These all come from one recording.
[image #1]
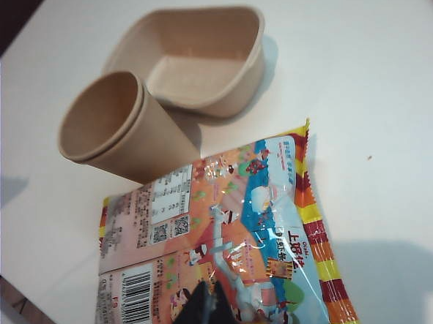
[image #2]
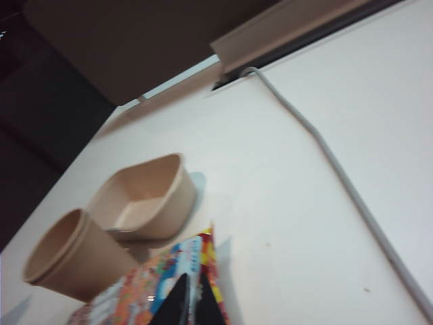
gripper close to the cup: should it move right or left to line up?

Left

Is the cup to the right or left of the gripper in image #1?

Left

